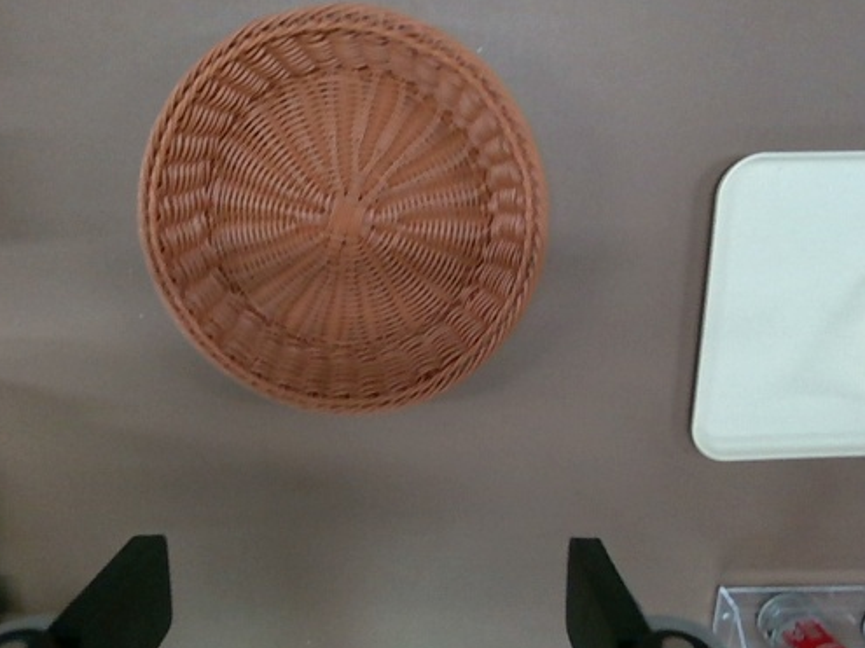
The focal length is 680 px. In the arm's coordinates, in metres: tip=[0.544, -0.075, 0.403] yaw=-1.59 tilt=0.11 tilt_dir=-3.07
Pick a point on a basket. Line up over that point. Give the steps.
Basket: pixel (345, 226)
Going straight down, the gripper lands at: (400, 263)
Error right in the picture: about -0.042 m
Error up in the picture: about 0.030 m
Picture right, in the arm's axes = (cos(yaw), sin(yaw)) = (cos(-1.59), sin(-1.59)) = (-0.019, -1.000)
Picture up, in the arm's axes = (-sin(yaw), cos(yaw)) = (1.000, -0.019)
Move = error right * picture right + error up * picture up = -0.042 * (-0.019, -1.000) + 0.030 * (1.000, -0.019) = (0.031, 0.041) m
Goal = tip + move = (0.544, -0.075) + (0.031, 0.041) = (0.575, -0.034) m
Length of the move = sqrt(0.031^2 + 0.041^2) = 0.051 m
Lined up already (within 0.02 m)? 0.051 >= 0.02, so no
